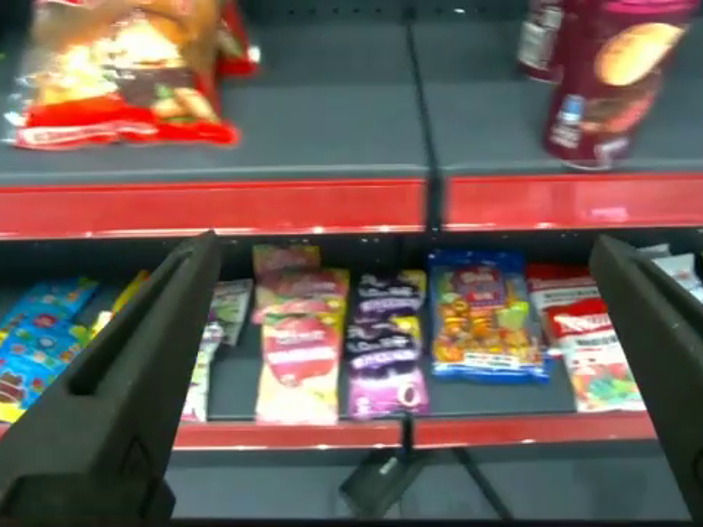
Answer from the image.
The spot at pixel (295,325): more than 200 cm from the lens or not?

no

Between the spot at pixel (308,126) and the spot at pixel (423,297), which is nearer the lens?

the spot at pixel (308,126)

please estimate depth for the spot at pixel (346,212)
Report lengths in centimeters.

36.3 cm

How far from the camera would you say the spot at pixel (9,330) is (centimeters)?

75.8 cm

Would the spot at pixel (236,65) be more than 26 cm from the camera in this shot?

yes

